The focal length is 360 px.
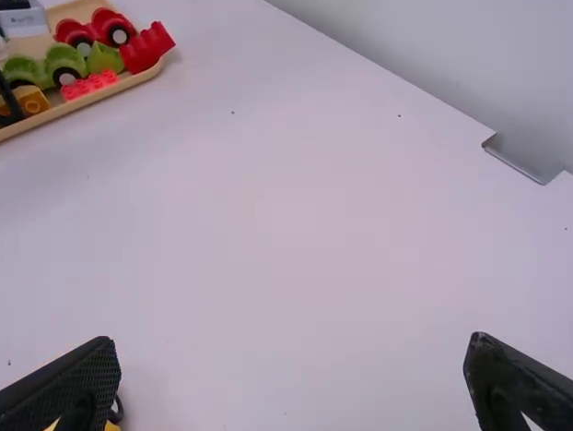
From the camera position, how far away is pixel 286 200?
0.309m

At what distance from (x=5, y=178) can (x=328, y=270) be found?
1.059 feet

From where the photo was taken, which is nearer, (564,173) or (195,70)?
(564,173)

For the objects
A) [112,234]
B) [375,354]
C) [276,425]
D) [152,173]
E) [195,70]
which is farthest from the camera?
[195,70]

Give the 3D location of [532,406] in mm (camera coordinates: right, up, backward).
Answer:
(47, -37, -68)

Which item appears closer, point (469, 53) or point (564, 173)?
point (564, 173)

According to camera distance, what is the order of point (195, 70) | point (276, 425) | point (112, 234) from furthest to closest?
point (195, 70) → point (112, 234) → point (276, 425)

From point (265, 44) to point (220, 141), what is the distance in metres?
0.187

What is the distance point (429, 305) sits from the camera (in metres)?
0.246

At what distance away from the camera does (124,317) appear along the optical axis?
0.254m

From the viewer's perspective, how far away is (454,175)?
1.038 feet

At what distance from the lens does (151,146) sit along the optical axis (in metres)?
0.362

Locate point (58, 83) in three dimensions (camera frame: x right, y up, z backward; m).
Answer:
(-0.259, 0.150, -0.410)

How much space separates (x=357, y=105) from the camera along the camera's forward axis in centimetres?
38.3

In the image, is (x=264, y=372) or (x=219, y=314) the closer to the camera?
(x=264, y=372)

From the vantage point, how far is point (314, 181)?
320 millimetres

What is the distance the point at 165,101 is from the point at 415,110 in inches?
10.65

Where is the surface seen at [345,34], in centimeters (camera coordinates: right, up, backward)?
(7.8, 23.6, -47.4)

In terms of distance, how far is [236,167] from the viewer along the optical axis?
33.6cm

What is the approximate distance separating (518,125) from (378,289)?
9.06 inches

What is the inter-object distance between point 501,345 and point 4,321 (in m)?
0.312

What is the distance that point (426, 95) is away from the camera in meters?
0.389
